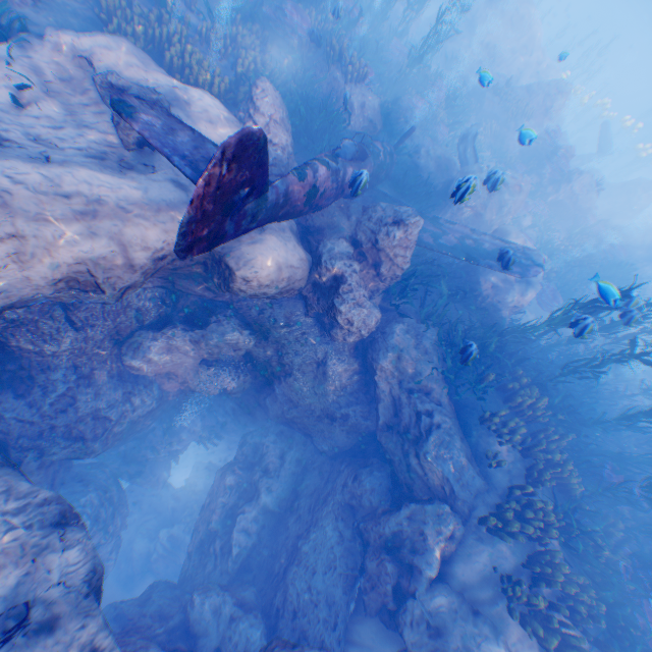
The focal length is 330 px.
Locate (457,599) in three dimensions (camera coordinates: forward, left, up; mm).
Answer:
(6859, -2776, -5755)

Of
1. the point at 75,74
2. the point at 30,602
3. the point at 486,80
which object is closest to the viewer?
the point at 30,602

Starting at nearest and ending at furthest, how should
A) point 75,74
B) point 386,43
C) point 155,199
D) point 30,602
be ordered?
point 30,602 → point 155,199 → point 75,74 → point 386,43

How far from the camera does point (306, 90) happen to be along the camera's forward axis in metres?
11.0

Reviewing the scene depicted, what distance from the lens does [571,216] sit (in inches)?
744

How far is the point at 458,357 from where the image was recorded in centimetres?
989

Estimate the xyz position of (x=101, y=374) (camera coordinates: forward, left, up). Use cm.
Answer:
(814, 561, -121)

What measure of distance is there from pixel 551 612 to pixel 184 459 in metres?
23.6

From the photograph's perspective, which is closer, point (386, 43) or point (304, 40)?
point (304, 40)

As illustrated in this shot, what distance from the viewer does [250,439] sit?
470 inches

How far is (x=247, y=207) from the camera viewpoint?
5082 millimetres

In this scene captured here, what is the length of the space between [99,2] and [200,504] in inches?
721

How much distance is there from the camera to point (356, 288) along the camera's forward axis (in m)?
7.43

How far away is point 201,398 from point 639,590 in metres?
14.7

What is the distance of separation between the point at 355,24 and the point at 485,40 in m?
16.5

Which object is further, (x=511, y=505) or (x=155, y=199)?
(x=511, y=505)

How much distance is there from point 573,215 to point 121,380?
2225 centimetres

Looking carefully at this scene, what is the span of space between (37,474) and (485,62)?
3359 centimetres

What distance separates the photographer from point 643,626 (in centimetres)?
793

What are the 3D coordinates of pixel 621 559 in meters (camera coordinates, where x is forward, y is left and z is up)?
(8.61, -7.82, -6.17)

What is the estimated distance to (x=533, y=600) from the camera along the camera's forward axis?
650 cm

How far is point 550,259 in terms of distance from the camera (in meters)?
16.9

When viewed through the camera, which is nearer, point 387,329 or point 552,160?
point 387,329
